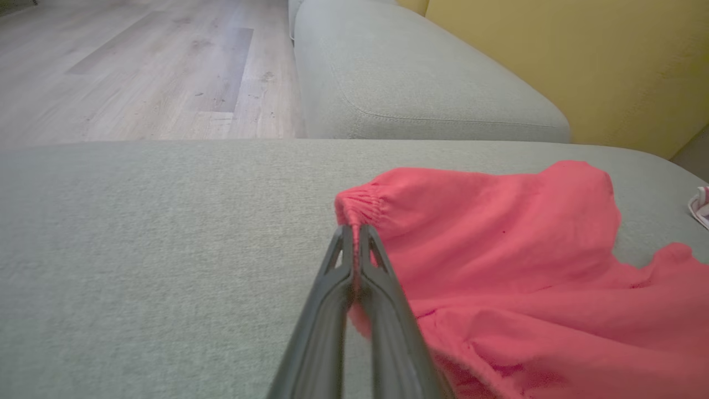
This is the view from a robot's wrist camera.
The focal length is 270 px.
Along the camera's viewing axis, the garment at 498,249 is 17.8 cm out.
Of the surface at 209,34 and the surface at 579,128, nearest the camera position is the surface at 579,128.
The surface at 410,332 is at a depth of 6.2 cm.
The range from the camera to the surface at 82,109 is 90.4 cm.
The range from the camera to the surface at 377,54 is 60.8 cm.
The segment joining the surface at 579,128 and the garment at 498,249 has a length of 67.6 cm.
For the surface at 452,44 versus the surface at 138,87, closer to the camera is the surface at 452,44.
